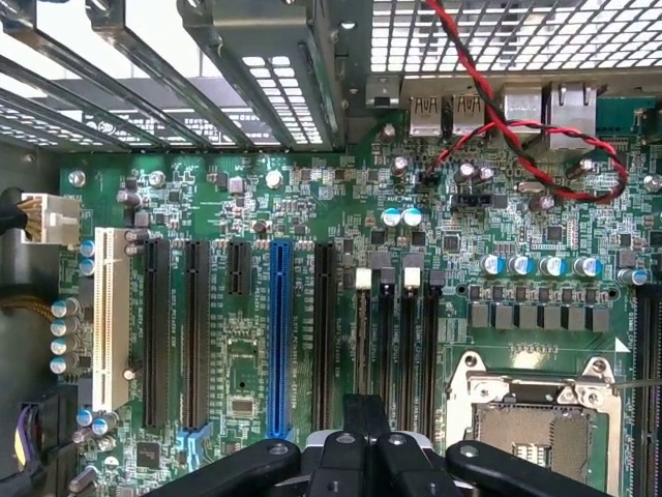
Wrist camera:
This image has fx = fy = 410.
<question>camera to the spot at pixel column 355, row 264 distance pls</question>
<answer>about 19.3 cm</answer>
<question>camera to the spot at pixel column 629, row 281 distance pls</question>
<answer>about 17.7 cm</answer>
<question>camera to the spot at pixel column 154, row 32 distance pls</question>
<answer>about 9.3 cm</answer>
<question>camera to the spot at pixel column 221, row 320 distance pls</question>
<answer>about 19.9 cm</answer>
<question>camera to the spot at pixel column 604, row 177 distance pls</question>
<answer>about 18.2 cm</answer>
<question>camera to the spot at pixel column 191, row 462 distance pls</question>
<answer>about 18.5 cm</answer>
